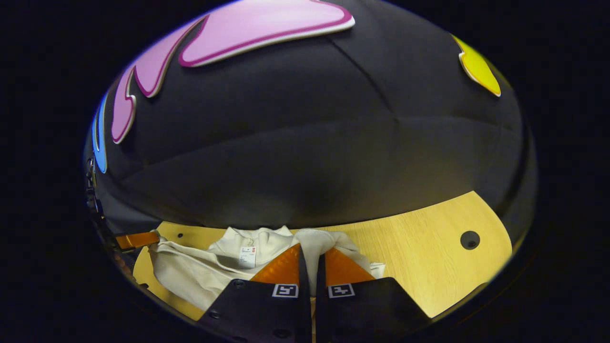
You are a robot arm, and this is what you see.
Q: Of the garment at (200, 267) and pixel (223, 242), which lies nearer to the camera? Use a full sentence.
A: Out of the garment at (200, 267) and pixel (223, 242), closest to the camera is the garment at (200, 267).
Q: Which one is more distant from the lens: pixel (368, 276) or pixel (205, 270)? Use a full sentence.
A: Between pixel (368, 276) and pixel (205, 270), the more distant from the lens is pixel (205, 270).
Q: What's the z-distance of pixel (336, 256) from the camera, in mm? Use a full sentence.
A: From the lens, pixel (336, 256) is about 105 mm away.
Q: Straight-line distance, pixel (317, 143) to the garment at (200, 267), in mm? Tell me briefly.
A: Straight-line distance, pixel (317, 143) to the garment at (200, 267): 301 mm.
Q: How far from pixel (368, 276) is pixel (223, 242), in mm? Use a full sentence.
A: The segment joining pixel (223, 242) and pixel (368, 276) has a length of 338 mm.
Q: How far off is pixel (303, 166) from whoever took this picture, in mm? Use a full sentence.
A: The distance from the camera to pixel (303, 166) is 177 mm.
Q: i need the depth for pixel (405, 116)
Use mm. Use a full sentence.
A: Measured from the camera, pixel (405, 116) is 129 mm away.
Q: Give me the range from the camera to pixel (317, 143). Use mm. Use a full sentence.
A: Relative to the camera, pixel (317, 143) sits at a depth of 155 mm.
